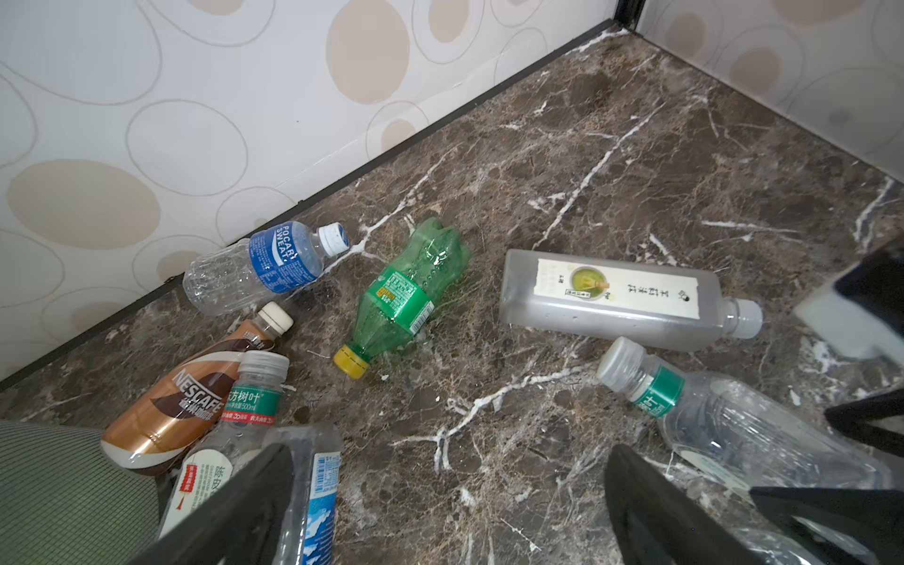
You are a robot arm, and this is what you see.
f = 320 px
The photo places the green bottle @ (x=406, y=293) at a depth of 281 mm.
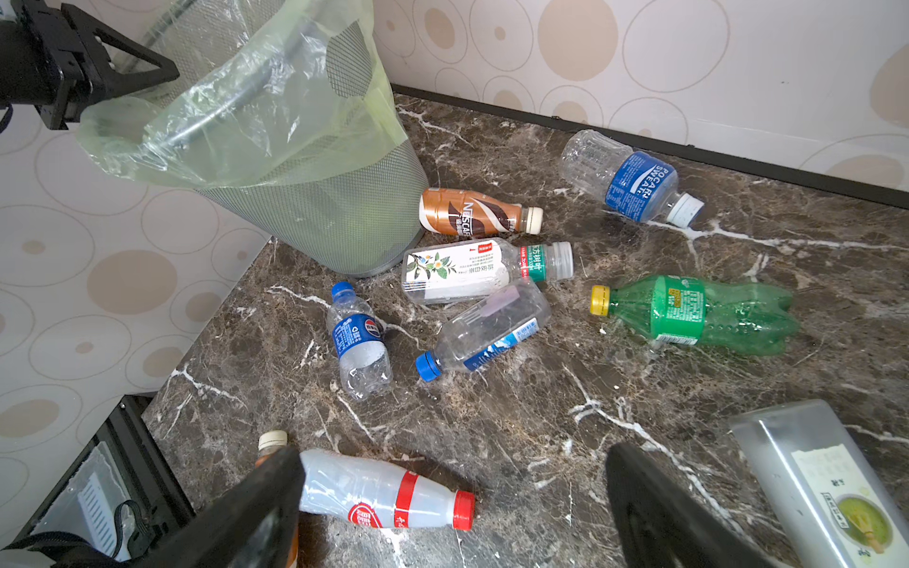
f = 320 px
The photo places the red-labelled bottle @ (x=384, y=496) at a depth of 321 mm.
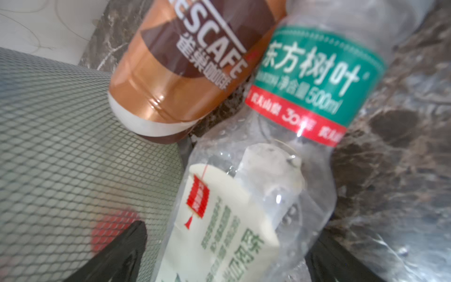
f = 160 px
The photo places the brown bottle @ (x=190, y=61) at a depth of 68 mm.
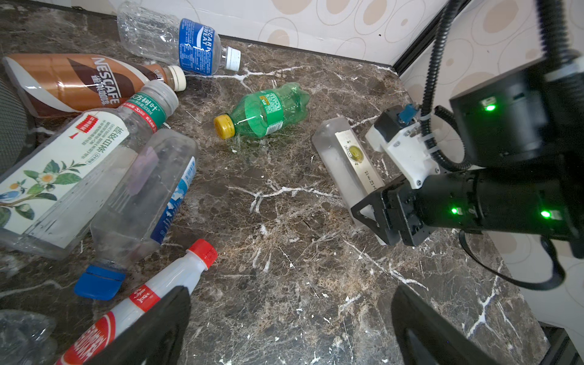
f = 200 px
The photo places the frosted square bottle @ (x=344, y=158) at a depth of 331 mm.
